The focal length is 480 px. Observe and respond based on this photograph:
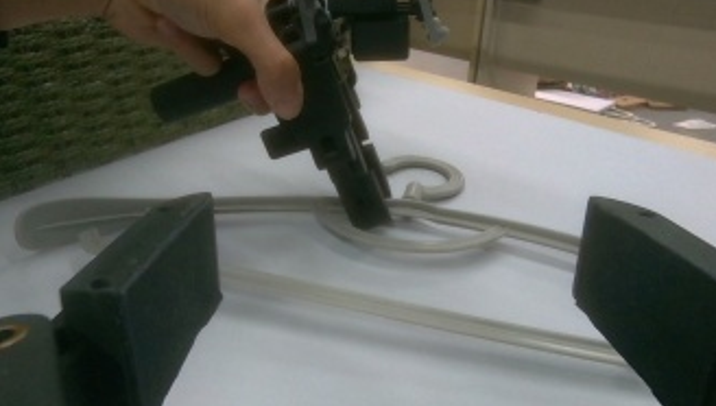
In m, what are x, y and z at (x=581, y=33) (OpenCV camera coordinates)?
(0.514, -0.390, 1.078)

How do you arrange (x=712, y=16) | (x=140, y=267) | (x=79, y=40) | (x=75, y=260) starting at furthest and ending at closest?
(x=712, y=16) → (x=79, y=40) → (x=75, y=260) → (x=140, y=267)

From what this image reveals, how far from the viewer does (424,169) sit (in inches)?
14.08

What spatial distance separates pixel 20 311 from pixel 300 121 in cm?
17.0

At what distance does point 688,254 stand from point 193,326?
84 millimetres

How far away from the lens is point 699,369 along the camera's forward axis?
0.073m

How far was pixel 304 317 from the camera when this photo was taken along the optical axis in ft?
0.763

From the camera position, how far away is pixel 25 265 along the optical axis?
0.265 meters

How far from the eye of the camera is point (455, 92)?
0.496 metres

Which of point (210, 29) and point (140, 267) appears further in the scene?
point (210, 29)

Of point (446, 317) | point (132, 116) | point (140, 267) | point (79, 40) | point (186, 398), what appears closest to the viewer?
point (140, 267)

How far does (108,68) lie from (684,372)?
374 millimetres

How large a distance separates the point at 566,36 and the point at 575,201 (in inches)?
37.01

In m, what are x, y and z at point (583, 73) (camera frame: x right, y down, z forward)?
(0.533, -0.307, 1.111)

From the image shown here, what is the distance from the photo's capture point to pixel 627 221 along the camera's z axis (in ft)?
0.286

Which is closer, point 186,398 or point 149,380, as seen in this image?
point 149,380

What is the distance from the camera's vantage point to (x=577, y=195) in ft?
1.062

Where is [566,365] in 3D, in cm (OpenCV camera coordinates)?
(9.1, 7.1, 20.9)

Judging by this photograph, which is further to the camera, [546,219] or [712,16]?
[712,16]

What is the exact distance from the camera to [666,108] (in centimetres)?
105.1

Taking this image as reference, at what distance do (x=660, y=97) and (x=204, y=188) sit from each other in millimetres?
1061

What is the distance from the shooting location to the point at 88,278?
0.066 meters
